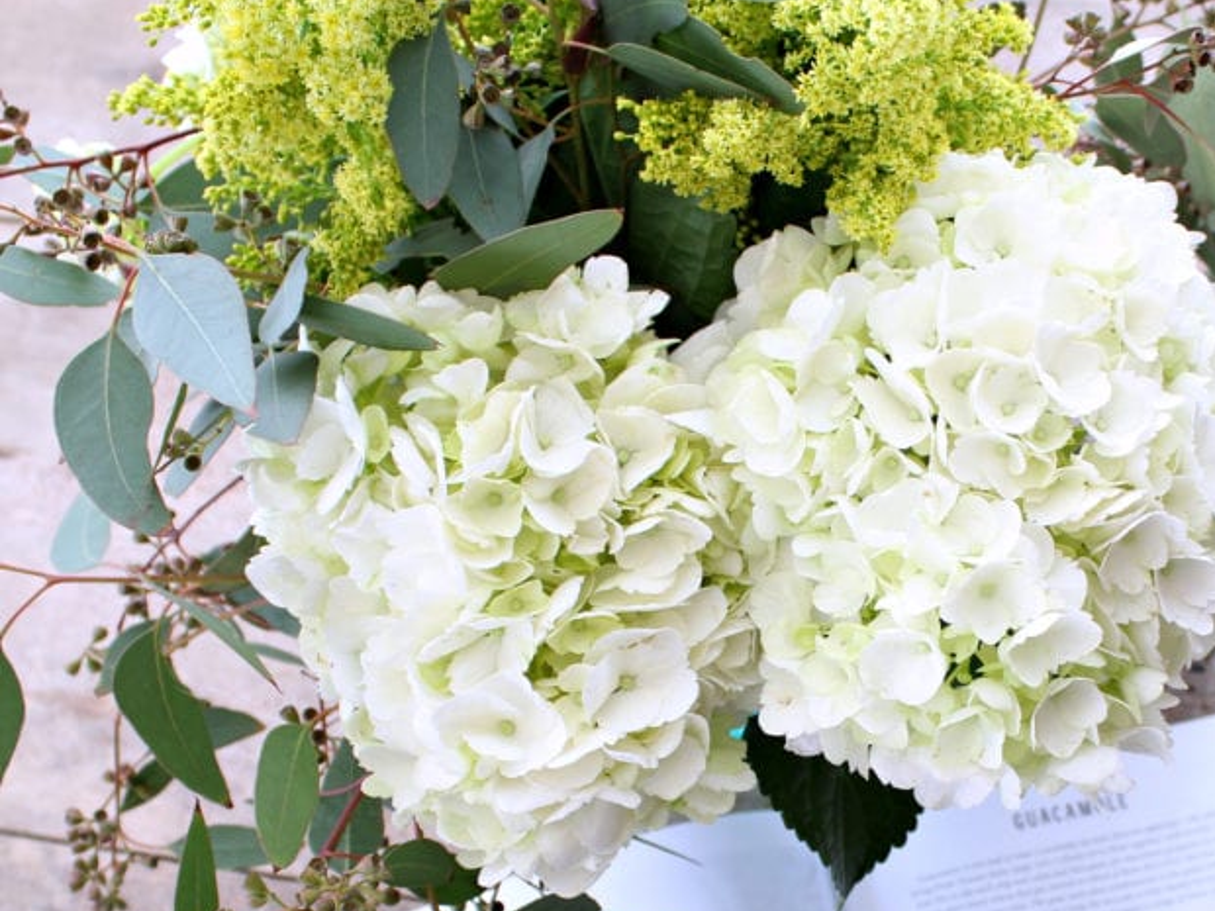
The true width of the green leaf @ (110, 431) is 2.5 centimeters.
The camera depth at the green leaf @ (110, 431) is 61.8 centimeters.
Measured along its longest side, the green leaf @ (110, 431) is about 5.0 centimeters.
